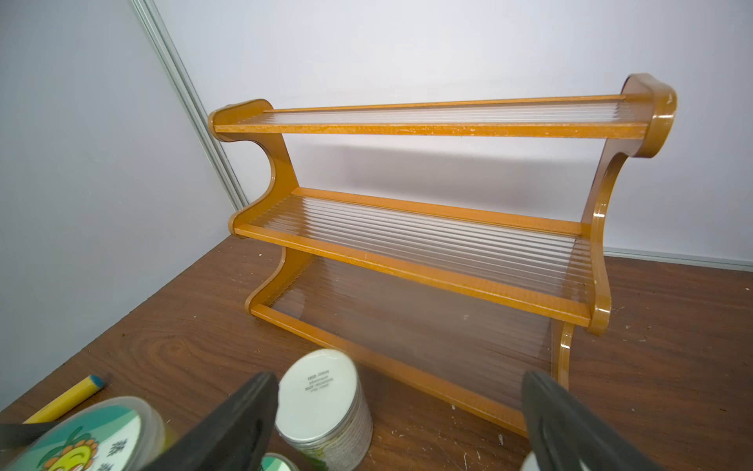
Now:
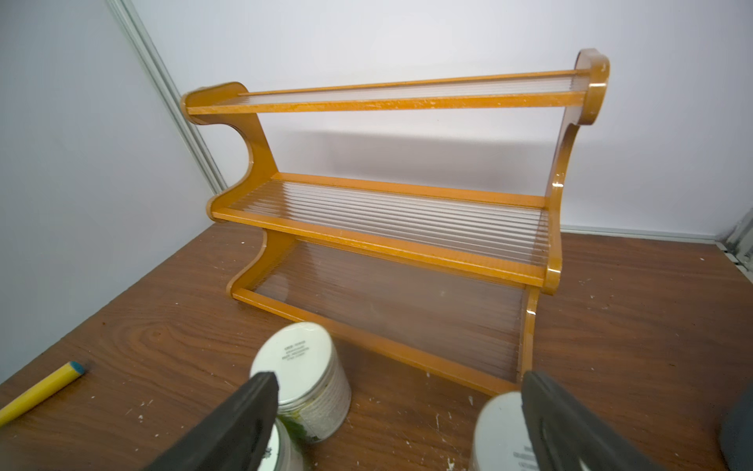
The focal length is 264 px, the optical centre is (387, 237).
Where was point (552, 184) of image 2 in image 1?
[592, 212]
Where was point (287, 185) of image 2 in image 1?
[307, 201]
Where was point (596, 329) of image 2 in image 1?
[634, 363]
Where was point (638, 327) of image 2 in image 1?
[681, 363]
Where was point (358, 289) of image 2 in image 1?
[377, 309]
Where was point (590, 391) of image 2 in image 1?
[632, 435]
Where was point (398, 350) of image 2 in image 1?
[422, 379]
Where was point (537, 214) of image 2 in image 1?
[573, 242]
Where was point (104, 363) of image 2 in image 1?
[123, 377]
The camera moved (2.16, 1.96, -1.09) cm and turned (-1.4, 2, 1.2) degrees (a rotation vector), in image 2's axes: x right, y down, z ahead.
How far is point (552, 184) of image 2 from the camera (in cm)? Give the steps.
Same point in image 1: (592, 212)
Lens distortion: small
Without the rotation = (592, 212) rotated by (1.4, -2, -1.2) degrees = (578, 202)
Shift in x = 578 - 552 = 26 px
Pixels from centre = 578 - 387 = 191 px
Depth = (focal length · move right - pixels from centre · move ahead) / shift = (264 · 2.16 - 191 · (-1.09)) / 26 = (570.24 - (-208.19)) / 26 = 778.43 / 26 = 29.9 cm
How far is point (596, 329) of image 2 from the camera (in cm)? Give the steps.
Same point in image 1: (634, 363)
Lens distortion: small, but non-square pixels can throw off triangulation
Depth ≈ 36.8 cm
